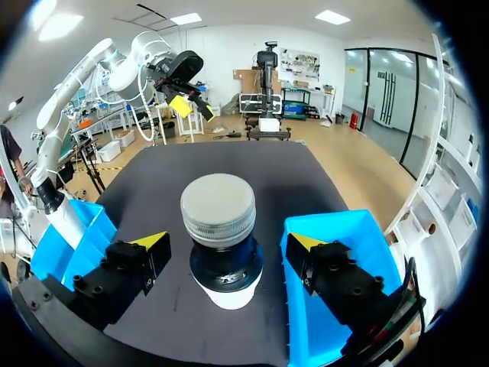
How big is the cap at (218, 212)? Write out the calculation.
True size: about 4.2 cm
Edge pixels: (218, 173), (218, 247)
Size in the image = 247 - 173 = 74 px
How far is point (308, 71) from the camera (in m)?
3.250
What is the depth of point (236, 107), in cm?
374.5
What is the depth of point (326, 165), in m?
1.885
